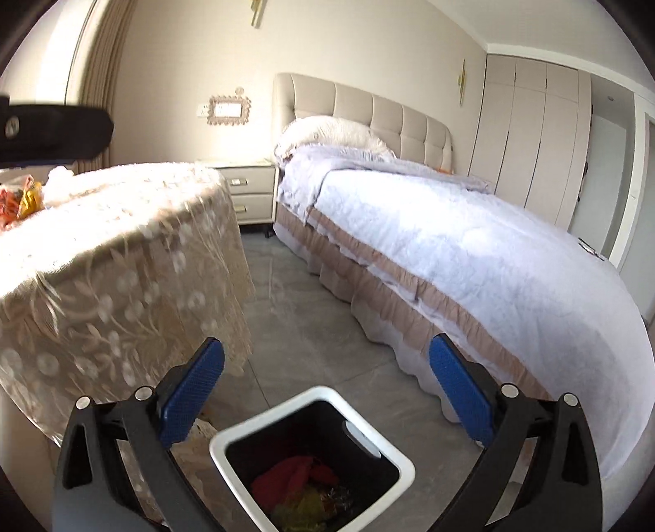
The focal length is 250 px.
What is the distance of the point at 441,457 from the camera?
47.8cm

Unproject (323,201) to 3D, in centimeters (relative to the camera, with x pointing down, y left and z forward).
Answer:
(-26.5, 1.8, 102.7)

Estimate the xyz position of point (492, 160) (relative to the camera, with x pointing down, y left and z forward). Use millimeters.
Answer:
(-1336, -2063, 2504)

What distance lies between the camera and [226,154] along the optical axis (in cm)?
148.1

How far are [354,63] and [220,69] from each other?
1008 millimetres

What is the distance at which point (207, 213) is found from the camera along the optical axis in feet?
0.949

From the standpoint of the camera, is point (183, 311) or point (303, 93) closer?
point (183, 311)

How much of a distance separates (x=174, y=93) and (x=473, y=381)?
5.900ft

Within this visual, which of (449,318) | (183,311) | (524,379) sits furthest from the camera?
(449,318)

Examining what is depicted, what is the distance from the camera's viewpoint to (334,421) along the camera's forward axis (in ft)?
1.143

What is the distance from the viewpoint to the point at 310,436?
1.329ft

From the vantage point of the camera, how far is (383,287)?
30.92 inches

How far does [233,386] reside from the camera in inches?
24.85

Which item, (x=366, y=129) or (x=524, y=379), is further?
(x=366, y=129)

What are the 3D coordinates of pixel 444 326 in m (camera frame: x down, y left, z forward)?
(0.150, -0.294, 0.578)

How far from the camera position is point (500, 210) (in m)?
1.014

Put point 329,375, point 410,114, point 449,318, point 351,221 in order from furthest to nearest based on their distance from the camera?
1. point 410,114
2. point 351,221
3. point 329,375
4. point 449,318

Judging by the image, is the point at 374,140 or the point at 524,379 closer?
the point at 524,379

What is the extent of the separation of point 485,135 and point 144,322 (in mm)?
3629

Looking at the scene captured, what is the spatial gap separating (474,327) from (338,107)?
1679 millimetres

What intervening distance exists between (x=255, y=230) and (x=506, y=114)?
3.188 m

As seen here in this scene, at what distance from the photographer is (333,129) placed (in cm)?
142.9

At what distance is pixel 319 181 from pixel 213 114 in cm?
95.8
